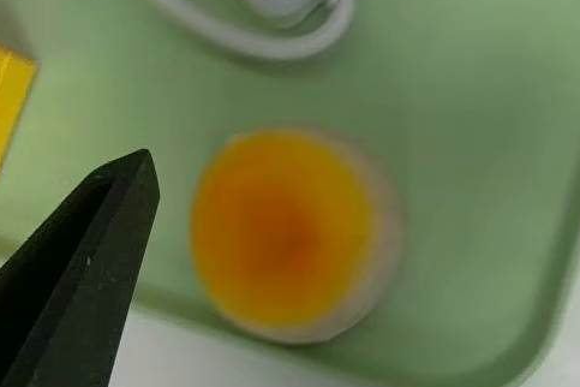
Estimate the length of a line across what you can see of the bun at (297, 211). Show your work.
Actual size ≈ 6.2 cm
Endpoints: (297, 129), (297, 344)
Size in the image = 344 - 129 = 215 px
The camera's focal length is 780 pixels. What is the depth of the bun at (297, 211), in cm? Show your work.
Depth = focal length × actual size / size in the image = 780 × 6.2 / 215 = 22.5 cm
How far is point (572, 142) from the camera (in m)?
0.246
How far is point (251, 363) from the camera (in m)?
0.253
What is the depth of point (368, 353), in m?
0.248
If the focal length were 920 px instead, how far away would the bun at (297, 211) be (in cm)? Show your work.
Depth = focal length × actual size / size in the image = 920 × 6.2 / 215 = 26.5 cm
